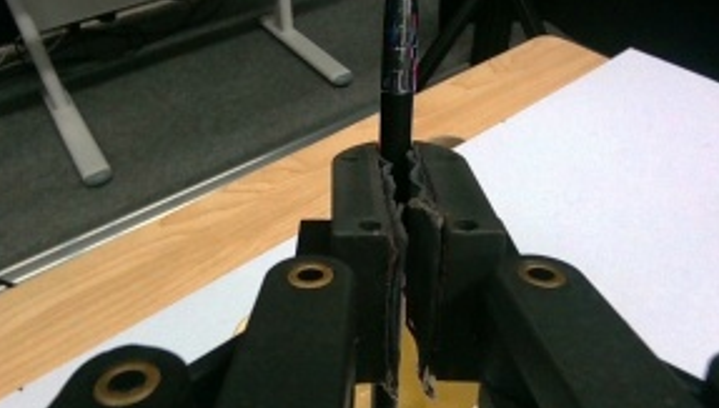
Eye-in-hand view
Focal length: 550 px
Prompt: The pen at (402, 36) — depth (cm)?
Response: 10.0 centimetres.

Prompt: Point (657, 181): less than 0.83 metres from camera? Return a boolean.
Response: True

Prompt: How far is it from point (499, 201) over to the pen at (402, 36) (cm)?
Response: 31.9 centimetres.

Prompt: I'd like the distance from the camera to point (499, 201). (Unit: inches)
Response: 15.9 inches.

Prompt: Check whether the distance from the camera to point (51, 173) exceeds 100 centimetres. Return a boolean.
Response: True

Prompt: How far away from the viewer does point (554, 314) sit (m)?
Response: 0.067 metres.

